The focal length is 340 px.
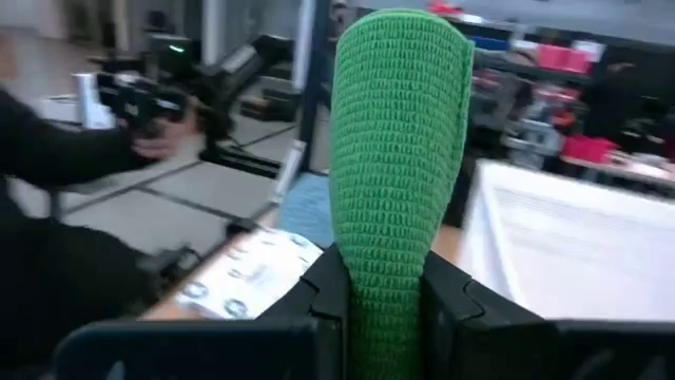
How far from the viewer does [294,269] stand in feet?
1.424

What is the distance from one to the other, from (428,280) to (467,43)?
0.203 ft

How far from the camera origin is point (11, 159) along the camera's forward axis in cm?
60.7

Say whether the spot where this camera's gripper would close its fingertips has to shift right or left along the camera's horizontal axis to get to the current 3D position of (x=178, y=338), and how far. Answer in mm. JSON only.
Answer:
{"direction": "left", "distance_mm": 27}

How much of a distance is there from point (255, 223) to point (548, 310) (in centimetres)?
44.7

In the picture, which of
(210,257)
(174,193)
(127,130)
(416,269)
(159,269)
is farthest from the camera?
(174,193)

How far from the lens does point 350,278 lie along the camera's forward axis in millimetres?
79

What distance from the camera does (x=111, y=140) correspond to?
0.655m

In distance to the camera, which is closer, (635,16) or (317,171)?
(317,171)

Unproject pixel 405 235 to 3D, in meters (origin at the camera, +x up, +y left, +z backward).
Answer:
(-0.011, -0.016, -0.080)

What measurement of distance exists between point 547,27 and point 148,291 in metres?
4.106

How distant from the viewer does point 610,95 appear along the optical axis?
9.922ft

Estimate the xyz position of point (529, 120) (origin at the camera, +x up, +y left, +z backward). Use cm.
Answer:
(37.7, -103.6, -184.2)

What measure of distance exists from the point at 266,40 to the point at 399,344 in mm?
822

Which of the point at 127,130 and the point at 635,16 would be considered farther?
the point at 635,16

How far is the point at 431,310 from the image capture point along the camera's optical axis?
71 millimetres

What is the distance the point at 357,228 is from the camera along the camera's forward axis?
8.3 centimetres

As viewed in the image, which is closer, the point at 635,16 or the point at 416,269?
the point at 416,269

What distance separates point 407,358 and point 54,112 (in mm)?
3684

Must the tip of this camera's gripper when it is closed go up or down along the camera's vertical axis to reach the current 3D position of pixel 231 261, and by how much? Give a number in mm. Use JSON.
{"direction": "down", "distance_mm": 67}

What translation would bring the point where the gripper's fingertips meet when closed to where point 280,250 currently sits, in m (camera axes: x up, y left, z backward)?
(-0.061, 0.089, -0.343)

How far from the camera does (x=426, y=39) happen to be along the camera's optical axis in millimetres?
84

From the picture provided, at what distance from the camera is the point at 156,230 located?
70.35 inches

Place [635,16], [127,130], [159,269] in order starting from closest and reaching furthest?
[159,269] < [127,130] < [635,16]

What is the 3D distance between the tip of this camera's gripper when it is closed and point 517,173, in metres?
0.334

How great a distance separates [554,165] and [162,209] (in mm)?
2227

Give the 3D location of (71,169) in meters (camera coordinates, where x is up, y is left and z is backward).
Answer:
(0.041, 0.521, -0.657)
